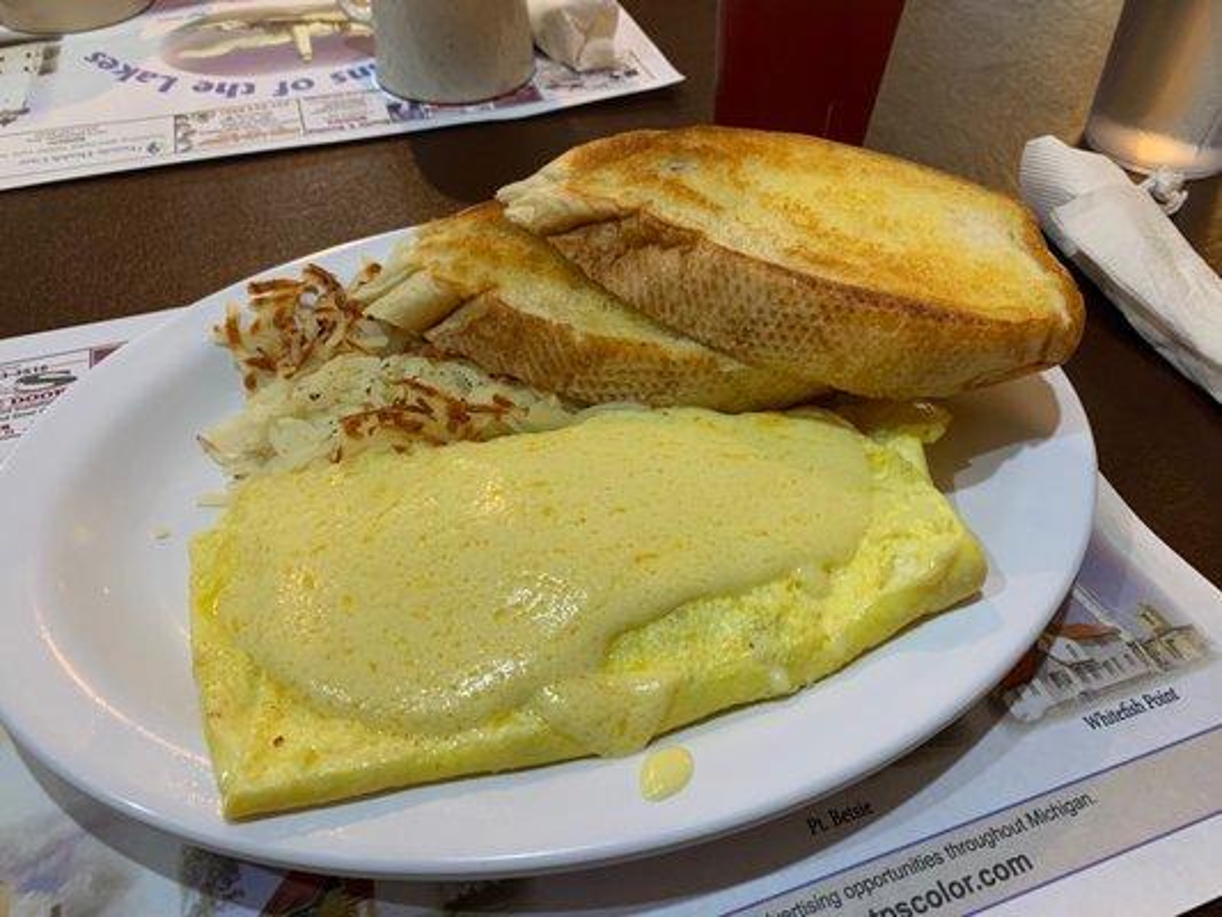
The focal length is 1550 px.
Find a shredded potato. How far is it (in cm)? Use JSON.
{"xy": [351, 379], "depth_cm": 45.0}
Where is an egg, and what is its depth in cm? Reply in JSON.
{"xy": [551, 594], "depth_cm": 36.1}
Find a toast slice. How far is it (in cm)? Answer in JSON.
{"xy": [810, 255], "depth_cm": 42.6}
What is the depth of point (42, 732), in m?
0.347
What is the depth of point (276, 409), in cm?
44.1
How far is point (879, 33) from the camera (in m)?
0.540
